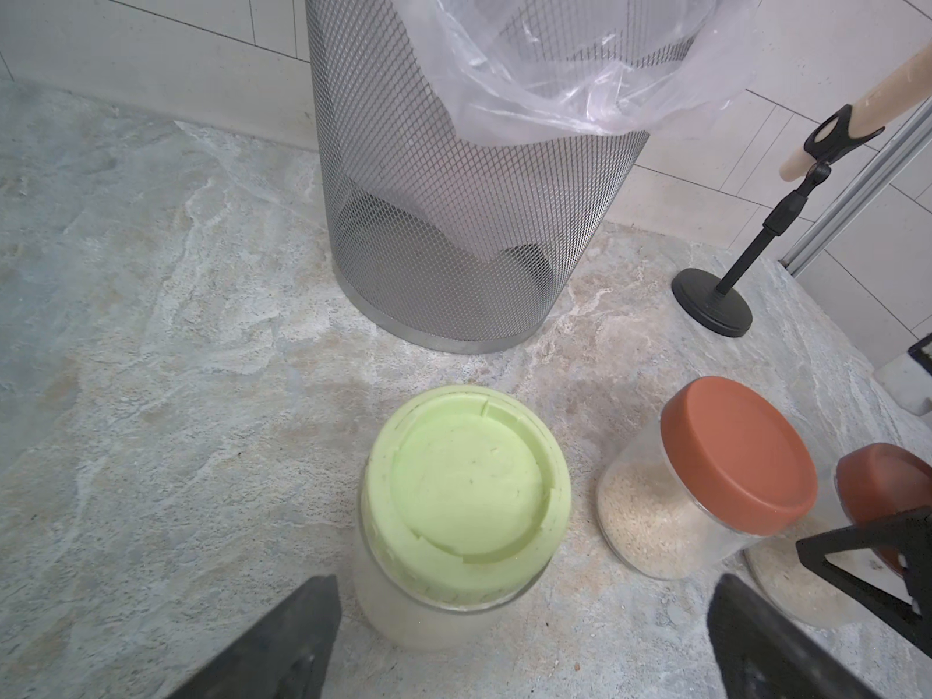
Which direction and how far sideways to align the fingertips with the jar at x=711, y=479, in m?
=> Right by 0.094 meters
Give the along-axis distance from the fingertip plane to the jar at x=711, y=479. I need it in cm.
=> 8.8 centimeters
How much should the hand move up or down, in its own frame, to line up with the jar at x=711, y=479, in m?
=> Down by 0.047 meters
